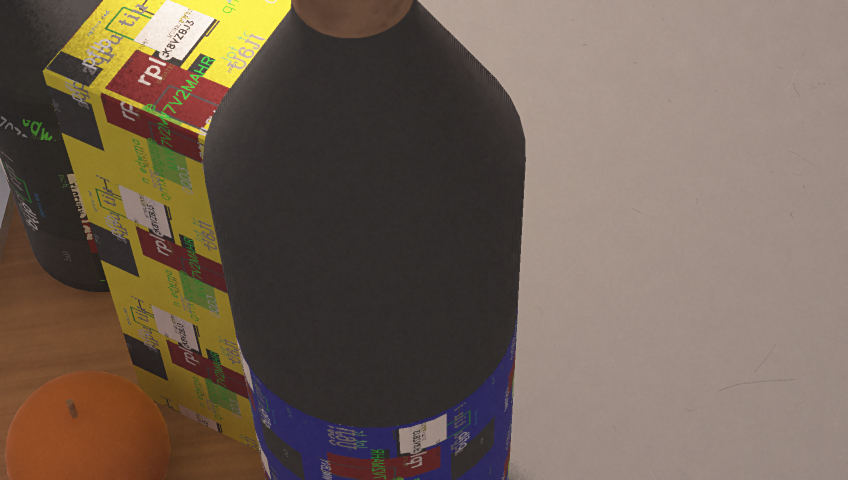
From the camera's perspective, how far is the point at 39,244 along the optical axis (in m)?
0.698

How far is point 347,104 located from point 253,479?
0.933 ft

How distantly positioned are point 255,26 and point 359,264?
0.123 meters

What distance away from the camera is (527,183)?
748 millimetres

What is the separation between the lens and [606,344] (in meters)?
0.701

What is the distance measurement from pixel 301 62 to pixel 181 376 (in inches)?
10.33

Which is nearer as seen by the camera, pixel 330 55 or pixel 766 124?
pixel 330 55

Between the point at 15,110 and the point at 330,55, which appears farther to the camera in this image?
the point at 15,110

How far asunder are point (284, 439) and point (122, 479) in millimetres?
112

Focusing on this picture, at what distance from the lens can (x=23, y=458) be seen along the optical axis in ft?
2.040

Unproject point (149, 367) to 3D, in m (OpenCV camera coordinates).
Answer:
(-0.106, 0.049, 0.664)

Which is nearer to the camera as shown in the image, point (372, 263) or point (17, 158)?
point (372, 263)

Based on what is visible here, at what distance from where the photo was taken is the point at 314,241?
438 mm

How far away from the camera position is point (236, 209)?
0.448 metres

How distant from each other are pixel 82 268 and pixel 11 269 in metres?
0.046

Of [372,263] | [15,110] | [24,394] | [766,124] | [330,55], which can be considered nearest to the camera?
[330,55]

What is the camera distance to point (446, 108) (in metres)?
0.431

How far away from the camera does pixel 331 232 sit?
0.435m

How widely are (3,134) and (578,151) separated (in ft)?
0.838

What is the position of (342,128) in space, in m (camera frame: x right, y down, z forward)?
(-0.020, -0.027, 0.422)

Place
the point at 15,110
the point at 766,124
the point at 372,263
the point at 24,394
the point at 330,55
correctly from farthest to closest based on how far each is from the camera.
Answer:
1. the point at 766,124
2. the point at 24,394
3. the point at 15,110
4. the point at 372,263
5. the point at 330,55

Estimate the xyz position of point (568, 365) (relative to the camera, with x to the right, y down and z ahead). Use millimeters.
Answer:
(59, 51, 696)

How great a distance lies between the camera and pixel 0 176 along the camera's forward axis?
74.2 cm
